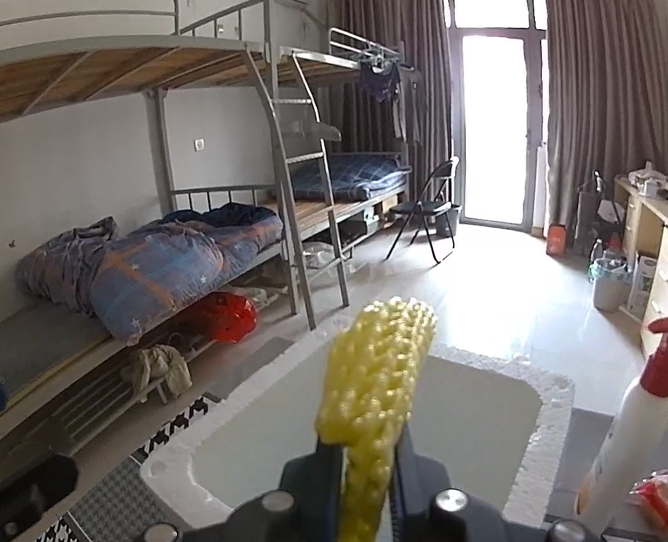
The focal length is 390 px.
[request] Checking: how far is point column 428, row 513 from my camera right now?
[reply] Depth: 0.07 metres.
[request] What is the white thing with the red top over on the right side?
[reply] It looks like a plastic bottle with a red pump or spray top.
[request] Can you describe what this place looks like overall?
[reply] It looks like a dorm-style room with bunk beds along the left wall, rumpled bedding, and a bright glass door with long curtains at the far end. A folding chair stands near the door, and a cluttered desk is on the right. In the foreground, a gripper holds a bumpy yellow object over an open white box.
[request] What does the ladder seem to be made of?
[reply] It seems to be made of grey metal tubing.
[request] Which is nearer in depth, the open white foam box at column 546, row 403 or point column 469, row 124?
[reply] Should be the open white foam box at column 546, row 403.
